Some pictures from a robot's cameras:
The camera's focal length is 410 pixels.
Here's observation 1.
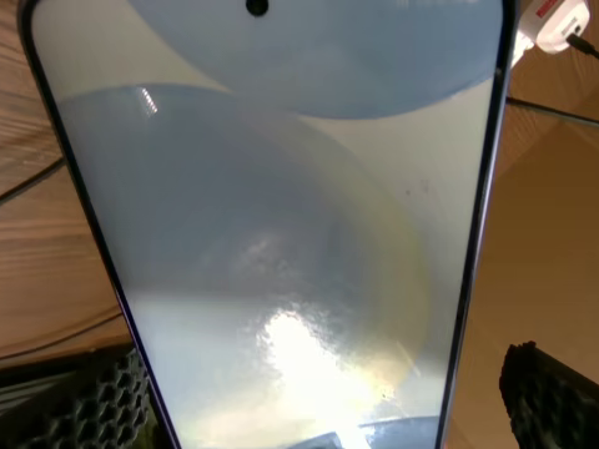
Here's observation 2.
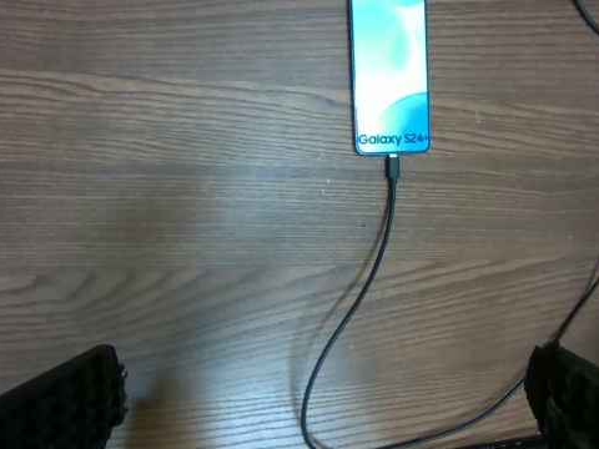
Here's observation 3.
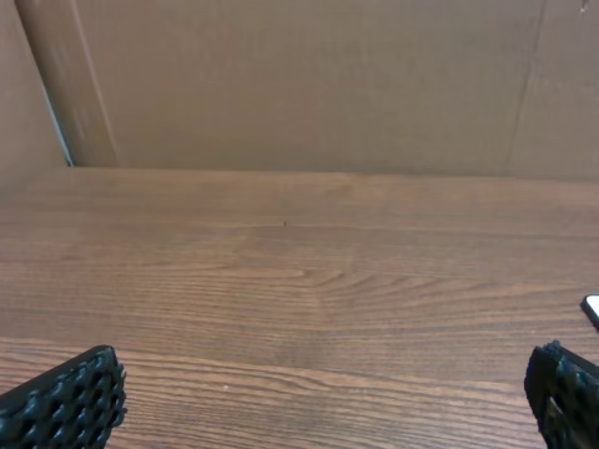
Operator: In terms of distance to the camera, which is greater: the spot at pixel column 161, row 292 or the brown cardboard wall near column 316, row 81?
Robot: brown cardboard wall near column 316, row 81
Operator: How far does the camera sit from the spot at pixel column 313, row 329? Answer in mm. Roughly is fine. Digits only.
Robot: 337
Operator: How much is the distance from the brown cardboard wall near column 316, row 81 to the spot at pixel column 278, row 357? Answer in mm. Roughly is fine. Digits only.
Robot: 410
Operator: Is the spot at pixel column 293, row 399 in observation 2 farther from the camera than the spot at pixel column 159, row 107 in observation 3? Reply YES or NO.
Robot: NO
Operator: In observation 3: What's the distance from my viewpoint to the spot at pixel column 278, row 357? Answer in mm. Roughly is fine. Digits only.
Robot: 315
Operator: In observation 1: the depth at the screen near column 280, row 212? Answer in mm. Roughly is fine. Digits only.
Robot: 75
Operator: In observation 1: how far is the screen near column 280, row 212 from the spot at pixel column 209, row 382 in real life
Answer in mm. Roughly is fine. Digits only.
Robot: 50
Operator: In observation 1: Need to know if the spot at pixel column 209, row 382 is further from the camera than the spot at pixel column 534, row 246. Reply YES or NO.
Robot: NO
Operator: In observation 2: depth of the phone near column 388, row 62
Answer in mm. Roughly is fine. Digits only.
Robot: 372
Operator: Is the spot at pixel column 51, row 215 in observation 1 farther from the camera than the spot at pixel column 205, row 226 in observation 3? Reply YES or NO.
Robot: NO
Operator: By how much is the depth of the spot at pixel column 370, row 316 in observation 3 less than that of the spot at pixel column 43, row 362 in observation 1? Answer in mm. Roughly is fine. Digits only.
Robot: 69
